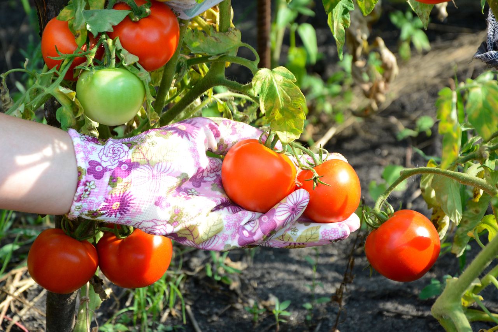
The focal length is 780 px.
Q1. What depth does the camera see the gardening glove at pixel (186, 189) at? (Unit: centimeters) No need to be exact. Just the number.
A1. 66

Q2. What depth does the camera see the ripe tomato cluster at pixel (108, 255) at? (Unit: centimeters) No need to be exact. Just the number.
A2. 68

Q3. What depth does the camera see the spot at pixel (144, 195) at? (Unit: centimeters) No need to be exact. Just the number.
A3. 62

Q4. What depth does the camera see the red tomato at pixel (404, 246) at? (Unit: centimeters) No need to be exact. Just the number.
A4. 65

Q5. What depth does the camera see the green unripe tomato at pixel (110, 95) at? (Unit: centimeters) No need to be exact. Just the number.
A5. 57

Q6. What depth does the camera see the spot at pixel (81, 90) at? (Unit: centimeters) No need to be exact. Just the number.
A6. 58

